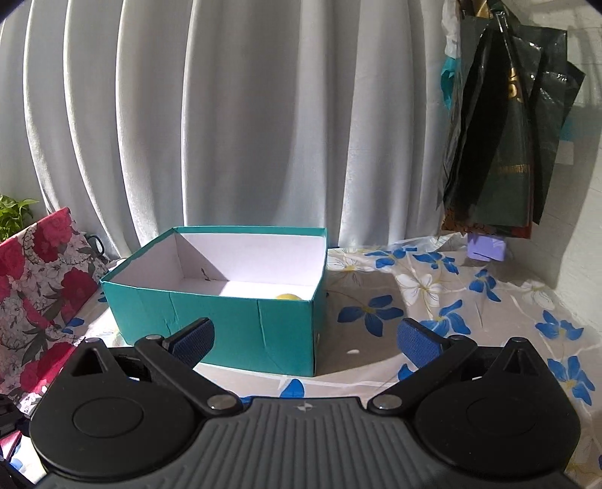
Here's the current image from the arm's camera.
If you measured from the camera, would pixel 427,184 or pixel 500,153 be closer?
Options: pixel 427,184 | pixel 500,153
pixel 500,153
At what distance from the camera does pixel 111,137 appear?
Options: 24.2 cm | 99.5 cm | 201.8 cm | 49.0 cm
49.0 cm
Based on this photo, what's the distance between pixel 285,251 and pixel 450,197?
Options: 27.9 cm | 15.7 cm | 8.8 cm
27.9 cm
What distance is pixel 285,251 from the camera at?
Options: 46.7 cm | 27.8 cm
46.7 cm
Which one is less deep in the scene, pixel 450,197 or pixel 304,216?
Options: pixel 450,197 | pixel 304,216
pixel 450,197
What depth does the camera see pixel 356,354 at?
Options: 21.0 cm | 33.8 cm | 54.4 cm | 87.5 cm
33.8 cm
How far is pixel 500,153 located from pixel 356,354?
Options: 18.5 cm | 9.9 cm | 34.6 cm
34.6 cm
